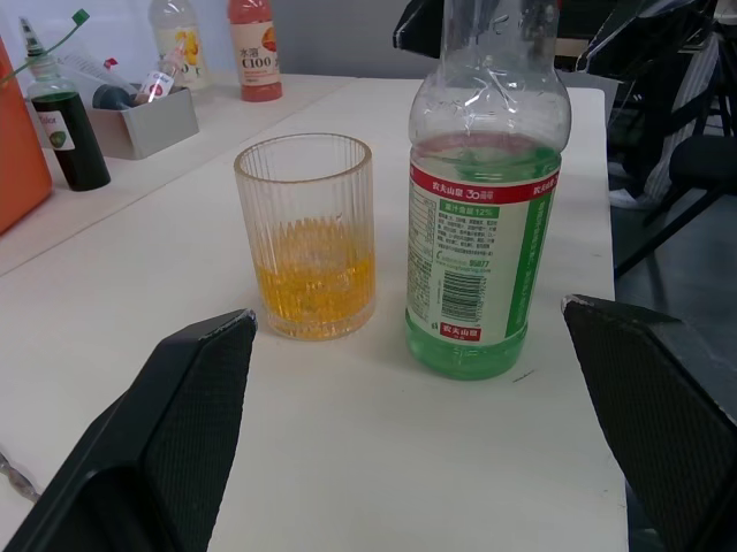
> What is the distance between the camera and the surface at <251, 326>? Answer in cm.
The depth is 9.7 cm.
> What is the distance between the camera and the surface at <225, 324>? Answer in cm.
The depth is 8.6 cm.
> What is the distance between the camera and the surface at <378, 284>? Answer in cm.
The depth is 28.6 cm.
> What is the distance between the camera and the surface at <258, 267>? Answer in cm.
The depth is 24.0 cm.
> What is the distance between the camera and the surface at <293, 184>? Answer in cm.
The depth is 20.1 cm.
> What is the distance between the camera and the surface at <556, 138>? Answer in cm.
The depth is 16.6 cm.
